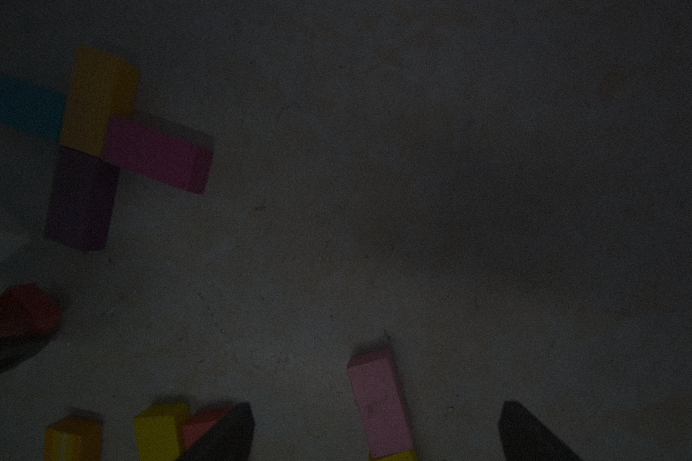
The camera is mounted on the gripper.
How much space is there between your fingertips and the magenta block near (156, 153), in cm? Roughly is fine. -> 19 centimeters.
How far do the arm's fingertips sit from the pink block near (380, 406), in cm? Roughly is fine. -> 9 centimeters.
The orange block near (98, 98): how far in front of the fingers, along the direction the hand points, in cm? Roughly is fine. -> 12 centimeters.
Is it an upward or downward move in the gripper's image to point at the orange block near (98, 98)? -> Up.
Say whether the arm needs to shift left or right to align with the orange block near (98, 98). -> Left.
